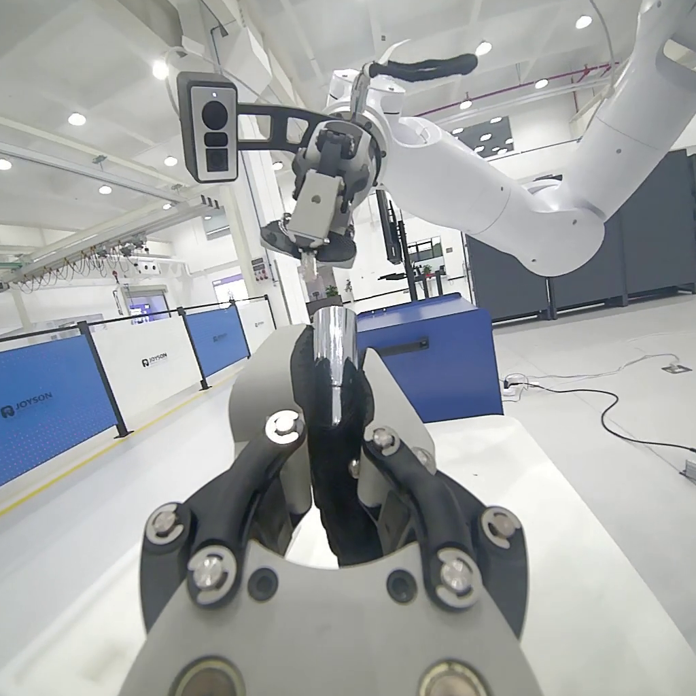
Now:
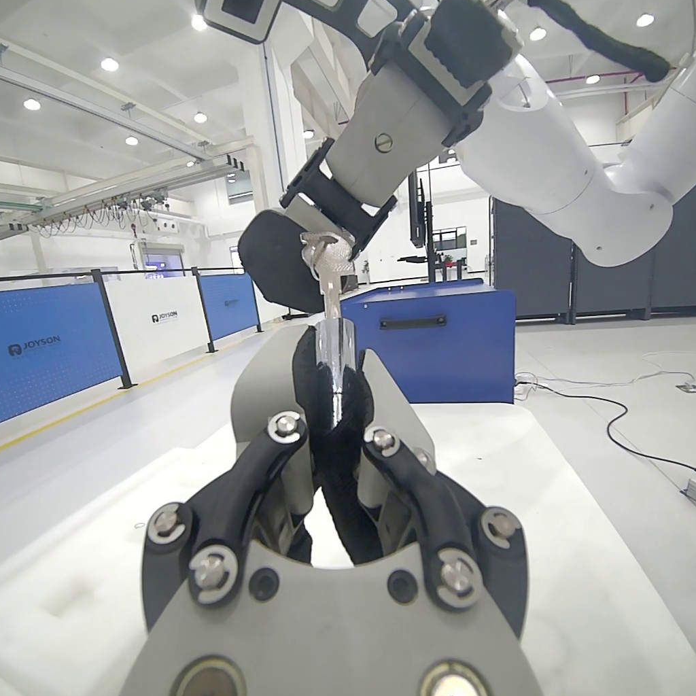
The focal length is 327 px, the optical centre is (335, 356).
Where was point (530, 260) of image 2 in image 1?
[505, 263]
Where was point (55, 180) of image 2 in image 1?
[32, 235]
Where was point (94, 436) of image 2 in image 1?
[95, 490]
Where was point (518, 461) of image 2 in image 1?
[511, 472]
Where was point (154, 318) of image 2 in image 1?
[144, 362]
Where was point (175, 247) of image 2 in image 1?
[158, 288]
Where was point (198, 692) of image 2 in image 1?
on the gripper
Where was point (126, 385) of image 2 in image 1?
[122, 433]
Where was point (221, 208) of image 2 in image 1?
[200, 245]
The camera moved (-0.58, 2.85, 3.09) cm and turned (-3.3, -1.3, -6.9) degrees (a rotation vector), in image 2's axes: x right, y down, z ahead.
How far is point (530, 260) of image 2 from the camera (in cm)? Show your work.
Same point in image 1: (505, 263)
Lens distortion: small
Without the rotation = (505, 263) rotated by (3.3, 1.3, 6.9) degrees = (529, 263)
Parallax in y = 263 − 260 = 3 px, too small to triangulate
Estimated depth ≈ 353.4 cm
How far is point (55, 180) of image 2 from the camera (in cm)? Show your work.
Same point in image 1: (32, 235)
Lens distortion: too large to triangulate
Estimated depth ≈ 564.2 cm
